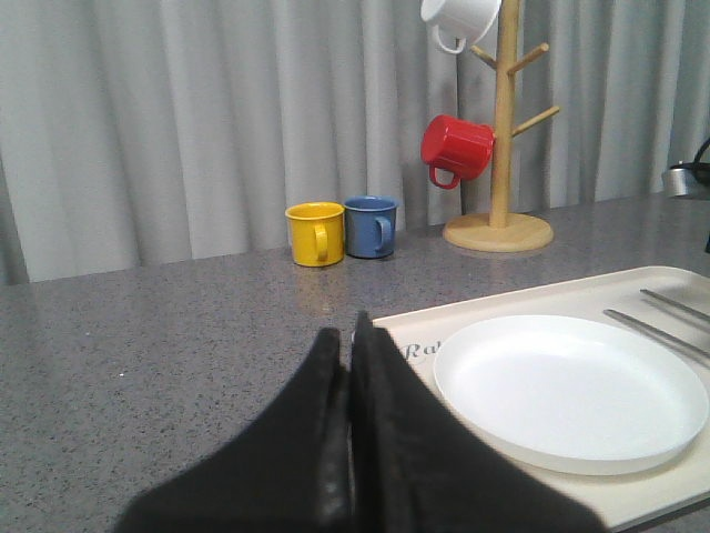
Depth of the spot at pixel column 446, row 468 from the viewer?
1) 66 mm 2) 43 mm
1) 66 mm

Please give distance of the spot at pixel column 446, row 468 from the spot at pixel column 334, row 305.
1) 526 mm 2) 751 mm 3) 1535 mm 4) 1074 mm
1) 526 mm

Say whether the spot at pixel column 334, row 305 sits closer to the lens than the spot at pixel column 423, row 123 does.
1) No 2) Yes
2) Yes

Please determine whether the spot at pixel column 528, row 113 is closer to the camera than the spot at pixel column 270, row 509.
1) No 2) Yes
1) No

the spot at pixel column 304, row 449 further than 50 mm from cam
1) Yes 2) No
1) Yes

Range to the spot at pixel column 389, row 273?
1) 74 mm 2) 667 mm 3) 321 mm 4) 155 mm
2) 667 mm

